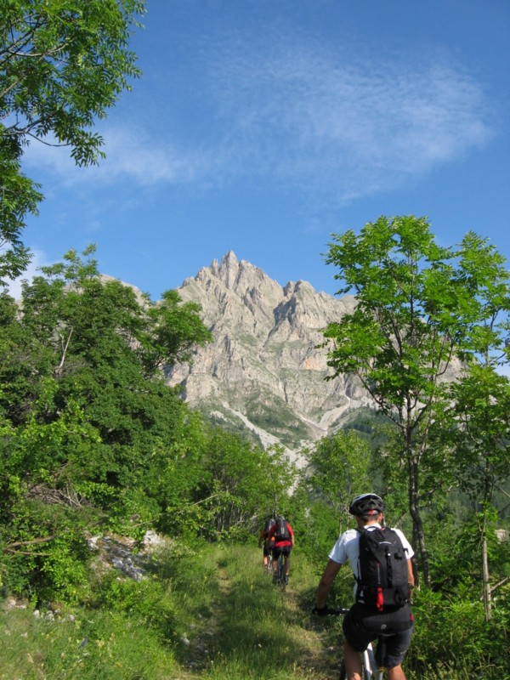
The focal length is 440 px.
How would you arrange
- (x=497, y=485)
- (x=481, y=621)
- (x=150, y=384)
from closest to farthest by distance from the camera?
(x=481, y=621) → (x=497, y=485) → (x=150, y=384)

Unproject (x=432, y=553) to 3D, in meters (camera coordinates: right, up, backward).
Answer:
(3.97, -4.79, -9.75)

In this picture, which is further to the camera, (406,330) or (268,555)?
(268,555)

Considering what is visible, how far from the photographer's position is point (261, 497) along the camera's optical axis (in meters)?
35.3

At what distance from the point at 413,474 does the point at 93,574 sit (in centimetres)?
783

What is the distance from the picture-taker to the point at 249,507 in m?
36.7

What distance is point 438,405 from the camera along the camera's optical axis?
24.9 feet

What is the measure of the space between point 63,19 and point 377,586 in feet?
27.7

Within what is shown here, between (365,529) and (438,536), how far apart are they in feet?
51.8

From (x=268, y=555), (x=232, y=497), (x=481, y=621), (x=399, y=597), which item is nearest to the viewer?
(x=399, y=597)

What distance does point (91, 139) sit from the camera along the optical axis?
8.17 m

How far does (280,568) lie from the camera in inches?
508

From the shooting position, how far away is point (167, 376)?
1166 inches

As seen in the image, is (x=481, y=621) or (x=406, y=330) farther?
(x=406, y=330)

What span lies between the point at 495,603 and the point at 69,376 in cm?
1960

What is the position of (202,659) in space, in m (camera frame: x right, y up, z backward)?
(-0.97, -5.93, -8.09)

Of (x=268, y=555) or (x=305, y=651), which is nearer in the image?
(x=305, y=651)

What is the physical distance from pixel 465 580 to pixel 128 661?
522 cm

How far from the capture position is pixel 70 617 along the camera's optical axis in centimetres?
827

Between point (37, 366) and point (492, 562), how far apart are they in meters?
19.9

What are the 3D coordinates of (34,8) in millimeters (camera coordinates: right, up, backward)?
(-3139, 4712, -6199)

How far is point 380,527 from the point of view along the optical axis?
4414 mm

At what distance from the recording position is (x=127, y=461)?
70.5ft
